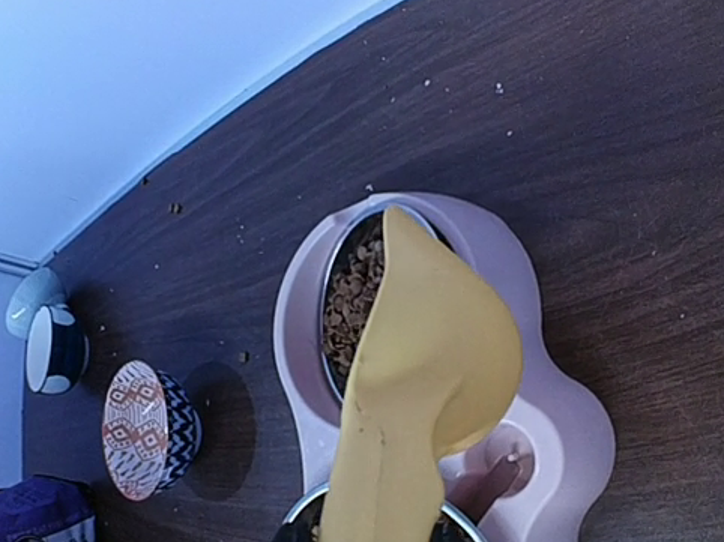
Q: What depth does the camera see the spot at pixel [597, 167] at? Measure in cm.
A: 25.7cm
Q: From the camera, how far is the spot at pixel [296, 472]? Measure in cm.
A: 33.4cm
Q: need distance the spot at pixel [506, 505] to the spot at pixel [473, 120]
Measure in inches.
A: 9.1in
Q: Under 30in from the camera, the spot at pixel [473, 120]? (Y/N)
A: Y
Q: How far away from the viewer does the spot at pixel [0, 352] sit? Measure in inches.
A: 30.1in
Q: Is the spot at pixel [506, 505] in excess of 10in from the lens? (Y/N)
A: N
